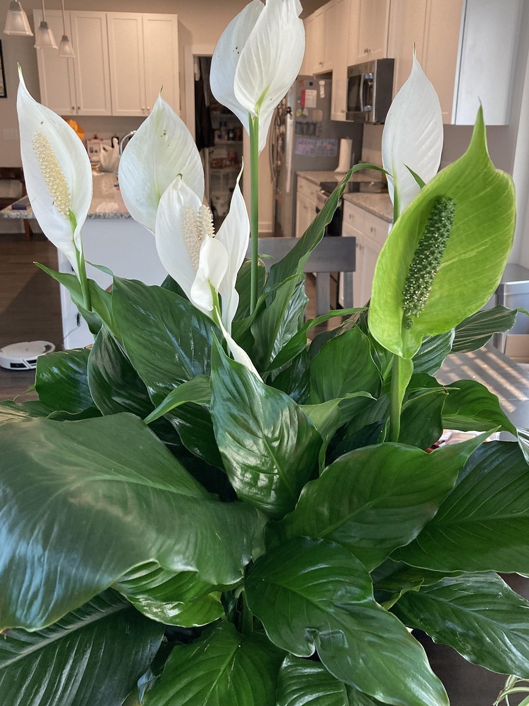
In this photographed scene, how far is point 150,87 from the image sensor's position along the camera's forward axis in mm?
6466

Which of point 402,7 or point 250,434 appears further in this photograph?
point 402,7

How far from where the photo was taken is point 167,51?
6.37m

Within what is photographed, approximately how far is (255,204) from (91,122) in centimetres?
689

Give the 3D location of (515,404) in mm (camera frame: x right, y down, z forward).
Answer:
(575, 118, 1456)

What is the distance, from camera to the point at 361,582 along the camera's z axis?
0.36 metres

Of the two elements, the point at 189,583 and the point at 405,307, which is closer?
the point at 405,307

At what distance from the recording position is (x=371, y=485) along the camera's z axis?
0.38 m

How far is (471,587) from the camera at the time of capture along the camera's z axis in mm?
461

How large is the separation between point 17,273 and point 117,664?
529 cm

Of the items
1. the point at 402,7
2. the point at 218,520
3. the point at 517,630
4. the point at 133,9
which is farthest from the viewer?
the point at 133,9

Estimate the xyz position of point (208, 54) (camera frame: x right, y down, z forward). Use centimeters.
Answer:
(-59, -316, 660)

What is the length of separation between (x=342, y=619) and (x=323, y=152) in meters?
5.62

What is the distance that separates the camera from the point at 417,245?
0.29 meters

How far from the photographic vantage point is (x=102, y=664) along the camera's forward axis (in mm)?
406

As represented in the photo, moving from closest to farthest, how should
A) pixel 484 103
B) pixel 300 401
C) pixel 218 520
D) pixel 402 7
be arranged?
pixel 218 520
pixel 300 401
pixel 484 103
pixel 402 7

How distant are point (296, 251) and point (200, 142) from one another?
741 cm

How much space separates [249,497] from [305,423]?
6 cm

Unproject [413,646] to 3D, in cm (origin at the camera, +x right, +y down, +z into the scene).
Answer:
(8, 16, 36)

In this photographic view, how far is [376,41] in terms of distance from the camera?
3980mm

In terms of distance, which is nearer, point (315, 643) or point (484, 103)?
point (315, 643)

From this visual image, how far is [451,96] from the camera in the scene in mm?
2925

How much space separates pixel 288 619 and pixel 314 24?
20.5 ft
